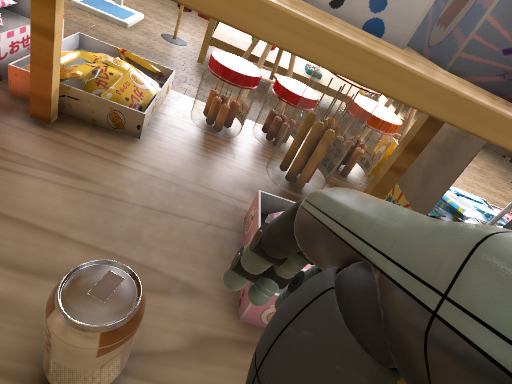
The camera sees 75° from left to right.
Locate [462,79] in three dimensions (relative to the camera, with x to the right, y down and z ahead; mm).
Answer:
(168, -91, 269)

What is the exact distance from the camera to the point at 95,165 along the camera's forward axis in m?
0.48

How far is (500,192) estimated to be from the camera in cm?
283.8

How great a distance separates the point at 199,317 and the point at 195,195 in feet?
0.68

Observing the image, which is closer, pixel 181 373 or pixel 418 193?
pixel 181 373

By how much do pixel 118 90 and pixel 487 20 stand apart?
1.674ft

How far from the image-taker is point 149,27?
2.54 m

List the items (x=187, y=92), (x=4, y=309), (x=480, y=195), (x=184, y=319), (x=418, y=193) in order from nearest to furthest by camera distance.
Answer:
1. (x=4, y=309)
2. (x=184, y=319)
3. (x=418, y=193)
4. (x=187, y=92)
5. (x=480, y=195)

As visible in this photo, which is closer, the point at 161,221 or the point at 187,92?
the point at 161,221

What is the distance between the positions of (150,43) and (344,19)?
2349 mm

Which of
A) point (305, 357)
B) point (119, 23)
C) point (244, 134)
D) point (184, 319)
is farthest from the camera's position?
point (119, 23)

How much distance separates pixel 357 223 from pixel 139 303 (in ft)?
0.64

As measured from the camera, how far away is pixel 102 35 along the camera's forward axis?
6.722ft

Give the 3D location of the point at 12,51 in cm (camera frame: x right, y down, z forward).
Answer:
(-40.8, -23.6, 55.5)

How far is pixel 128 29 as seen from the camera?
2.32 metres

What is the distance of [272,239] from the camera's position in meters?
0.18

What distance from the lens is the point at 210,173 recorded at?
582 mm

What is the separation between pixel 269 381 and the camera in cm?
9.1

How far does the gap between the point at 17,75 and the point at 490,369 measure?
650mm

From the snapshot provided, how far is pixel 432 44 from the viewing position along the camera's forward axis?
0.974 feet

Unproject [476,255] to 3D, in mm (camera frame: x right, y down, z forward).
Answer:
(46, 13, 69)

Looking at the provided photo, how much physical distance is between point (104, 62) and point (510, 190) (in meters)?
3.54

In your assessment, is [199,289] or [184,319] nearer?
[184,319]
